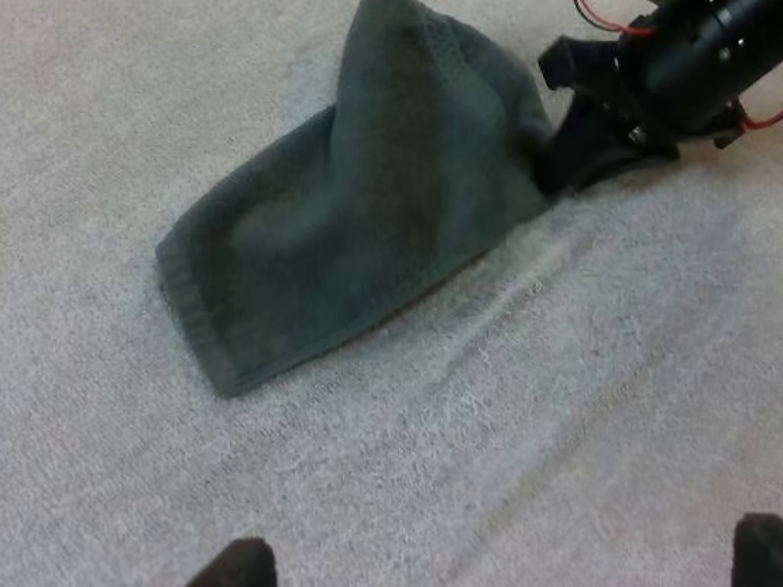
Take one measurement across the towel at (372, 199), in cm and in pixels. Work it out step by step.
Actual size ≈ 24.2 cm
Edges: (217, 389), (498, 47)
Apparent size = √((498 - 217)² + (389 - 47)²) = 443 px
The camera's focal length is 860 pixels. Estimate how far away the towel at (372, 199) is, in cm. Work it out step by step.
Depth = focal length · actual size / apparent size = 860 · 24.2 / 443 = 47.0 cm
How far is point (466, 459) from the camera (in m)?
0.42
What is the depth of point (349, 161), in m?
0.44
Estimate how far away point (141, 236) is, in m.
0.45
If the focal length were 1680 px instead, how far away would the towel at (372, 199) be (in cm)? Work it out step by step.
Depth = focal length · actual size / apparent size = 1680 · 24.2 / 443 = 91.8 cm
